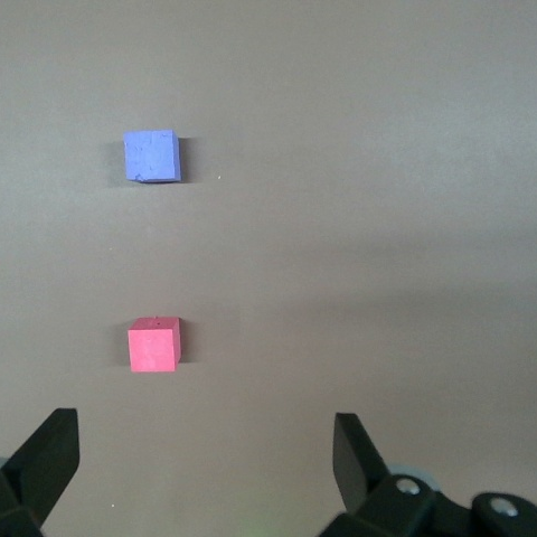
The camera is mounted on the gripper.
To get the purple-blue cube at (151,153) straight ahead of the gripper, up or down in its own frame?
Up.
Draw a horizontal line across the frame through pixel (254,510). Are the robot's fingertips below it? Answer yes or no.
No.
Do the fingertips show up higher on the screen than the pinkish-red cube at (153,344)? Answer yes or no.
No.
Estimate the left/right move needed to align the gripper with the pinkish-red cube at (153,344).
Left 9.7 centimeters.
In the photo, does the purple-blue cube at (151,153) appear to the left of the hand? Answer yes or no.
Yes.
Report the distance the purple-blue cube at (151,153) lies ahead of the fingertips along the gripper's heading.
Approximately 38.6 centimeters.
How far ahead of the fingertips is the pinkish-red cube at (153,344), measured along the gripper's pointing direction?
Approximately 40.6 centimeters.
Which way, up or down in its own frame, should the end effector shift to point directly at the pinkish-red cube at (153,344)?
Down.
